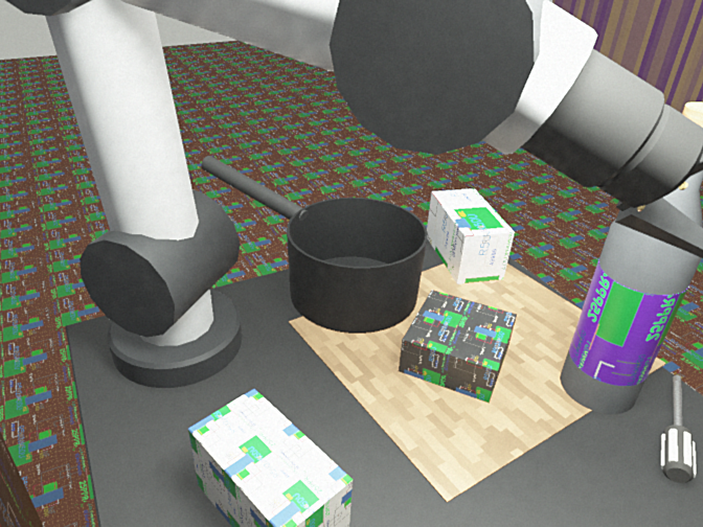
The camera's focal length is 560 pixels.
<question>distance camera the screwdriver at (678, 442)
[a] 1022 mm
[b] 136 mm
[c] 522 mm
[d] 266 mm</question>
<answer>c</answer>
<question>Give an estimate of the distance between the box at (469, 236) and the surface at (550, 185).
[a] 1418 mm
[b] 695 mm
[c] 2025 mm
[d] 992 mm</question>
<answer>c</answer>
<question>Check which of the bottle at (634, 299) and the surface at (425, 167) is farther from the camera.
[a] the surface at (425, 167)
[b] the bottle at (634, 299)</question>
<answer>a</answer>
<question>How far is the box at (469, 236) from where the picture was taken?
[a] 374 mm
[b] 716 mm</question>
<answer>b</answer>
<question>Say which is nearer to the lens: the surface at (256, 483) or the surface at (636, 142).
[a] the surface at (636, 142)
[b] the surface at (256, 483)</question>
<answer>a</answer>
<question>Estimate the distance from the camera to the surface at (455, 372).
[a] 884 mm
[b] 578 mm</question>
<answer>b</answer>
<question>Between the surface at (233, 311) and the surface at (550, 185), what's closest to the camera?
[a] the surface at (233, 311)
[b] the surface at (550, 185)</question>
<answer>a</answer>
